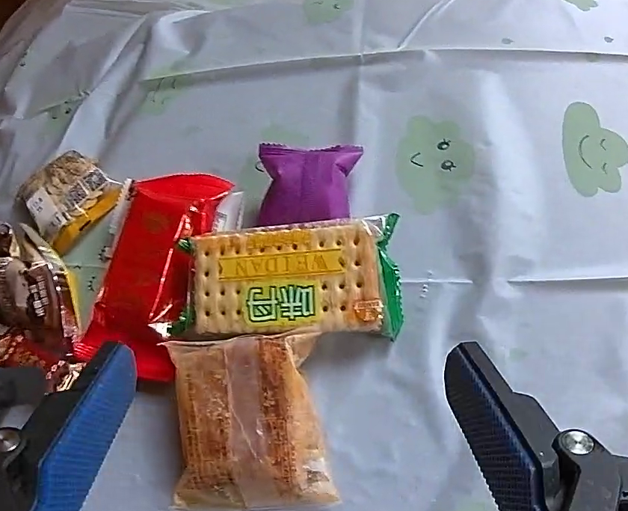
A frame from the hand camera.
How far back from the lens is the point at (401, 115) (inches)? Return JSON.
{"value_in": 10.5}
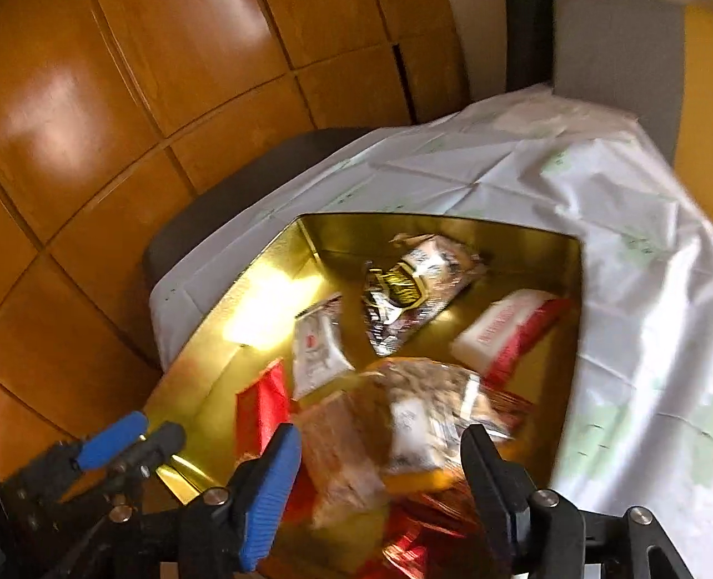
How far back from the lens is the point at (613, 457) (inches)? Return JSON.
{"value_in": 5.7}
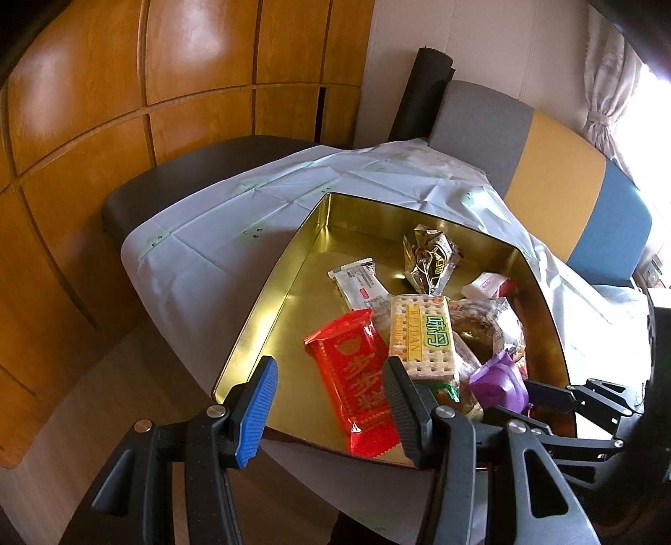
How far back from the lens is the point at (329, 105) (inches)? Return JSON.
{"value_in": 38.4}
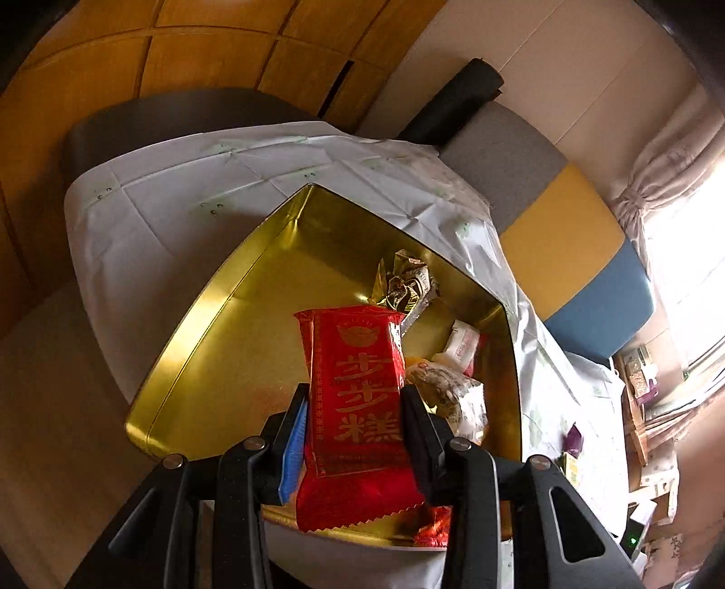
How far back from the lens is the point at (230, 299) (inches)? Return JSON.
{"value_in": 8.2}
